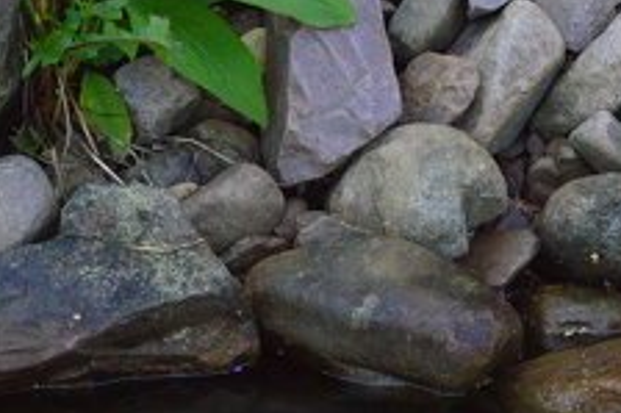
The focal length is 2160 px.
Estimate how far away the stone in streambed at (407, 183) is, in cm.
443.8
